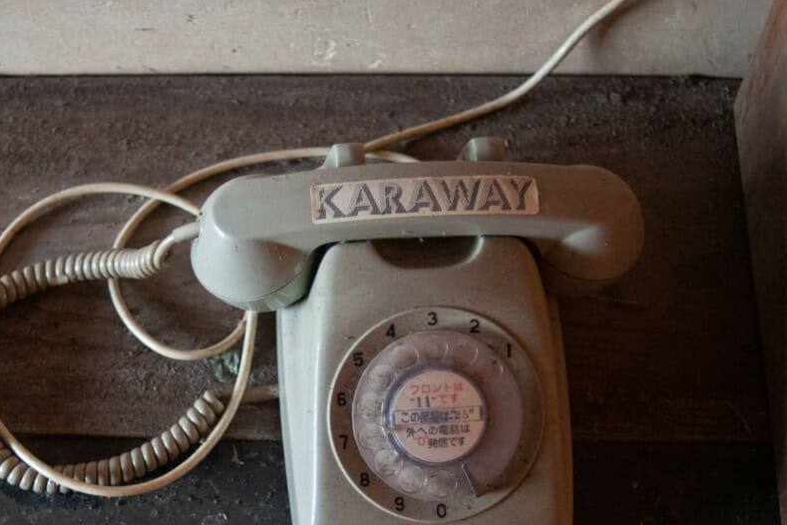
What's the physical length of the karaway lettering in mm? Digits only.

116

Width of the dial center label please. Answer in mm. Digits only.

50

